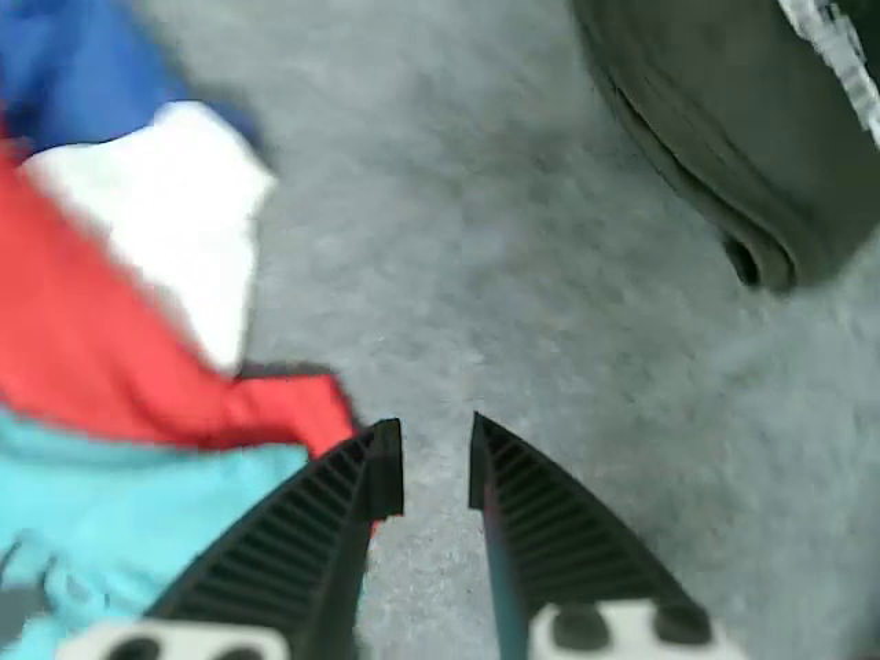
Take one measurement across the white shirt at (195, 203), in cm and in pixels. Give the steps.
Physical size ≈ 6.7 cm
Edge pixels: (126, 270), (250, 151)
Size in the image = √((250 - 126)² + (270 - 151)²) = 172 px
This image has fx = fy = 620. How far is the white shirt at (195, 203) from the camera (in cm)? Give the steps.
Distance = focal length · physical size / size in the image = 620 · 6.7 / 172 = 24.2 cm
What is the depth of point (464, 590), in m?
0.259
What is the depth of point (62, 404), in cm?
22.4
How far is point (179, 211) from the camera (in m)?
0.238
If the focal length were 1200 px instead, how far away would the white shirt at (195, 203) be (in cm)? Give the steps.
Distance = focal length · physical size / size in the image = 1200 · 6.7 / 172 = 46.7 cm
